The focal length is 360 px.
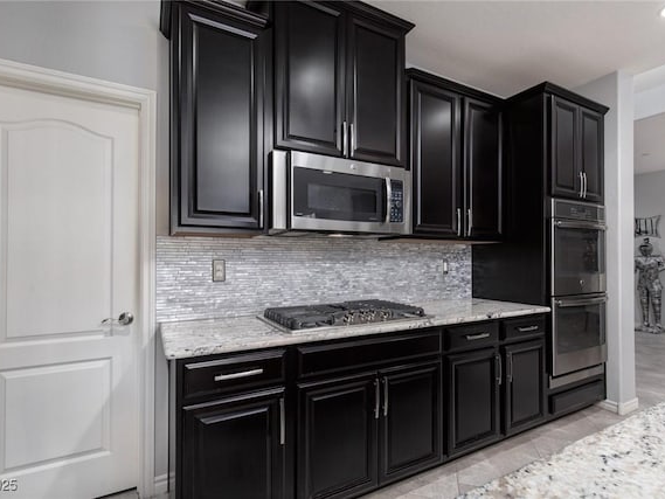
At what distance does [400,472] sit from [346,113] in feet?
6.58

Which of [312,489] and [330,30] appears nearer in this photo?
[312,489]

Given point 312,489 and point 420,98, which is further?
point 420,98

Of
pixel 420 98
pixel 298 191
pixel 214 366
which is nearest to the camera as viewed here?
pixel 214 366

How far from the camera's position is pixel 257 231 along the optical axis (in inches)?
72.6

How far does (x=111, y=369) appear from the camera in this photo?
188cm

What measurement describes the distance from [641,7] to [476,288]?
2136 millimetres

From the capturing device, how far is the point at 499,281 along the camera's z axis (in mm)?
3017

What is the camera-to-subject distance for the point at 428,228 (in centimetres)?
250

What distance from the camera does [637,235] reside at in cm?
651

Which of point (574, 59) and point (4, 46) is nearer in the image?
point (4, 46)

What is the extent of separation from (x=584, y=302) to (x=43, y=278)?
3552 millimetres

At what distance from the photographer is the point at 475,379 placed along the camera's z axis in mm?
2290

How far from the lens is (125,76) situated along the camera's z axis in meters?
1.87

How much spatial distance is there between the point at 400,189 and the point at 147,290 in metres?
1.55

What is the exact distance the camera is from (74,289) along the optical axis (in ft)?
5.95

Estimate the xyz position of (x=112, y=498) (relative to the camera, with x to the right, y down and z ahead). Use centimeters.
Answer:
(-115, 130, 187)

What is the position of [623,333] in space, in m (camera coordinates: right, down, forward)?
(2.35, 0.68, 2.98)

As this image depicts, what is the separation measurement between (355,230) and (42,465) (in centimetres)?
197

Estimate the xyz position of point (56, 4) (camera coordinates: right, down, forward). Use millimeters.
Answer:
(-1331, -1183, 1713)

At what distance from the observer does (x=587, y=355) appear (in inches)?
112

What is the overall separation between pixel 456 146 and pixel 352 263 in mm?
1136

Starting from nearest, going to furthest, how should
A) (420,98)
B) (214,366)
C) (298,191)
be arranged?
(214,366) → (298,191) → (420,98)
